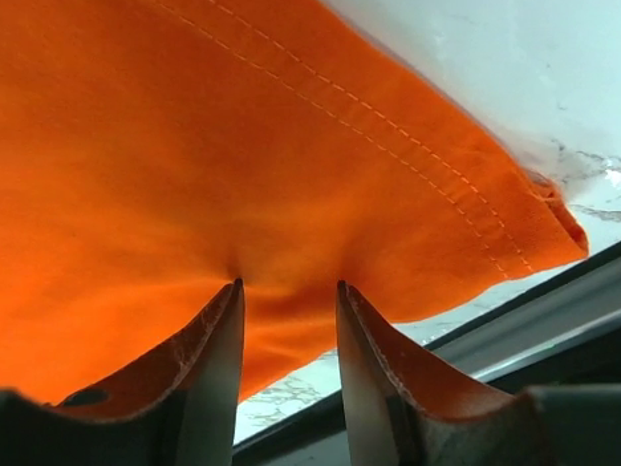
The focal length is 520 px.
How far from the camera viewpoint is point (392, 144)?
11.7 cm

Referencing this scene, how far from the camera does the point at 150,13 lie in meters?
0.09

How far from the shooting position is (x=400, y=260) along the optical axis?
5.72 inches

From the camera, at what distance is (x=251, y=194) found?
128mm

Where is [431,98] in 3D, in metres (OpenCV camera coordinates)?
(0.025, -0.028, 0.109)

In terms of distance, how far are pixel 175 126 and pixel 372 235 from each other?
2.31 inches

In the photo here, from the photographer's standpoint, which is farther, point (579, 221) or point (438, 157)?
point (579, 221)

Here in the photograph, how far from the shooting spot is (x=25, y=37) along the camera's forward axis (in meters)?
0.10

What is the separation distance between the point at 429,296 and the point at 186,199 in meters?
0.07

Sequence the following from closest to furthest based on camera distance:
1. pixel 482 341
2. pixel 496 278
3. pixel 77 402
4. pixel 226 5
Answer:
pixel 77 402 → pixel 226 5 → pixel 496 278 → pixel 482 341

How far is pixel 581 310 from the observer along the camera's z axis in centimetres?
19.8

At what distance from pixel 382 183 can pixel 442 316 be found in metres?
0.08

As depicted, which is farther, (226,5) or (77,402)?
(226,5)

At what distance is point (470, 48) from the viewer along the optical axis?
100mm

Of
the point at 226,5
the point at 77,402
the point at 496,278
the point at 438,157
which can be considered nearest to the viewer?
the point at 77,402

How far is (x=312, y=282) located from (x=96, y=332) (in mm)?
88

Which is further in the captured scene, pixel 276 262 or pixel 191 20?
pixel 276 262

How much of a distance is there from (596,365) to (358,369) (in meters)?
0.14

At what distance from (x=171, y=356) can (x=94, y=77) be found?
59mm

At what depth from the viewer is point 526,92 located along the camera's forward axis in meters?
0.11

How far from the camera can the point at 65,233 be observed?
14.4 cm

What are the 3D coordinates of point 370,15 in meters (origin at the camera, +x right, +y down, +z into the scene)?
(0.011, -0.040, 0.094)

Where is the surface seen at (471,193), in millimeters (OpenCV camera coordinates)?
(40, -10, 129)
